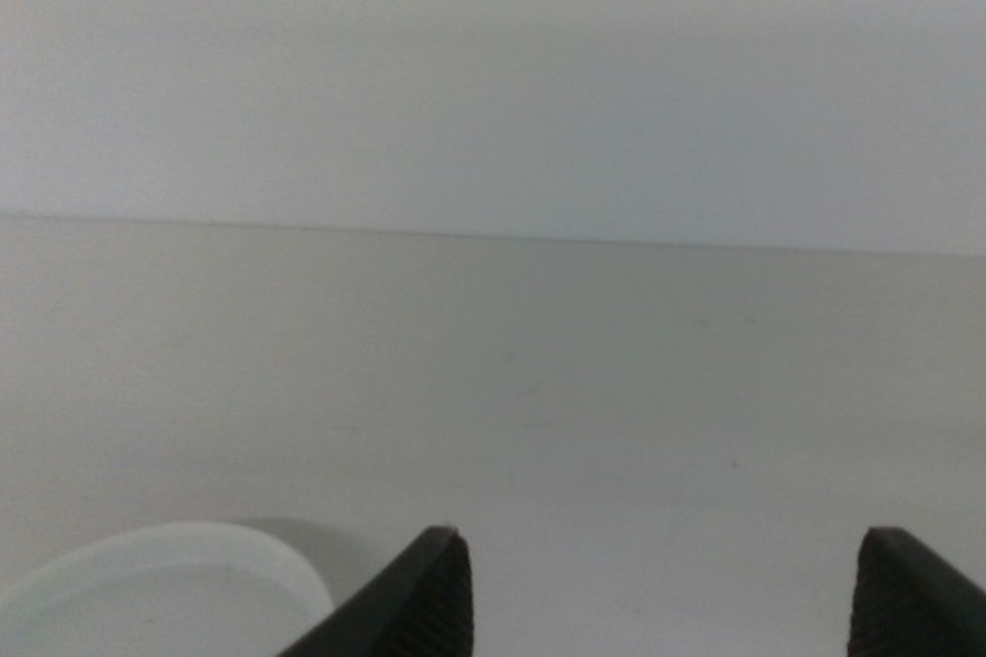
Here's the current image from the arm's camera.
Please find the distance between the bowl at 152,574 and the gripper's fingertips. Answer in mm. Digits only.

406

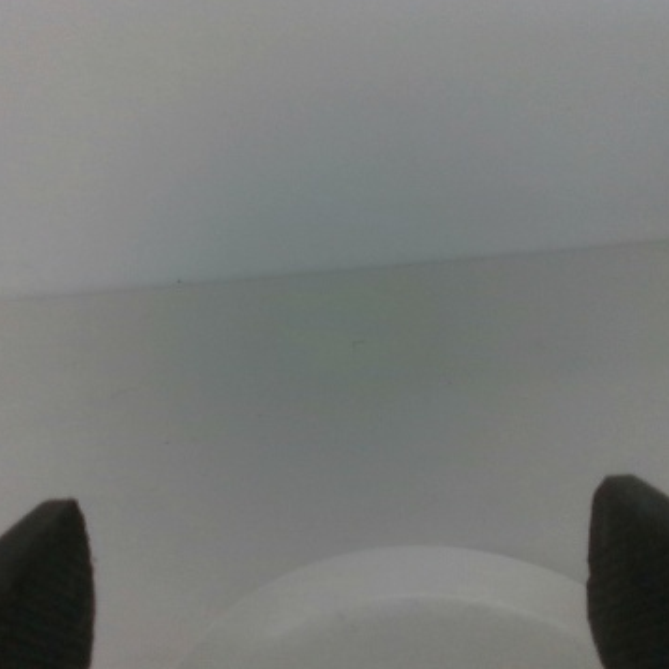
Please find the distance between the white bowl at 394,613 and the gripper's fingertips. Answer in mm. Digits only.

240

